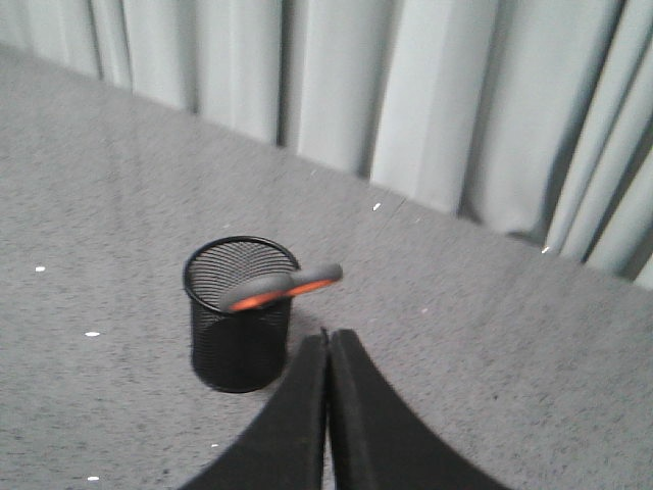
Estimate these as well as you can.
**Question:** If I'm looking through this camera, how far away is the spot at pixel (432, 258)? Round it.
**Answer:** 58cm

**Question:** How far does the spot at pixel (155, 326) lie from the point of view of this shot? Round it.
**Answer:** 45cm

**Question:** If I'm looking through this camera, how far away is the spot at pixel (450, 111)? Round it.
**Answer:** 60cm

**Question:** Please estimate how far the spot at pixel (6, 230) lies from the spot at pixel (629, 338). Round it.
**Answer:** 65cm

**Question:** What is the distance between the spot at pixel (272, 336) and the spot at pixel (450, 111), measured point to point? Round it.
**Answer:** 36cm

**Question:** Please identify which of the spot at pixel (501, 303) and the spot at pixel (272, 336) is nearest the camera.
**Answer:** the spot at pixel (272, 336)

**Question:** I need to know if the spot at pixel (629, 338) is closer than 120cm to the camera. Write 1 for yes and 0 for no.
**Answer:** 1

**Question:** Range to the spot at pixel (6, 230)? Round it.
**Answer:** 52cm

